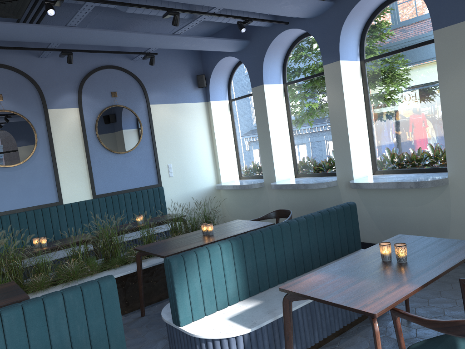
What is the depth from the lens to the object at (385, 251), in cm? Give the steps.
Edges: (385, 241), (386, 261)
Physical size across the line of sight: about 13.9 cm
Size in the image = sqrt((386 - 385)^2 + (261 - 241)^2) = 20 px
Focal length: about 400 px
Depth = focal length * physical size / size in the image = 400 * 13.9 / 20 = 278.0 cm
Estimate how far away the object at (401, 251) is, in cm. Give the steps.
Edges: (400, 242), (402, 263)
Physical size across the line of sight: about 13.7 cm
Size in the image = sqrt((402 - 400)^2 + (263 - 242)^2) = 21 px
Depth = focal length * physical size / size in the image = 400 * 13.7 / 21 = 261.0 cm
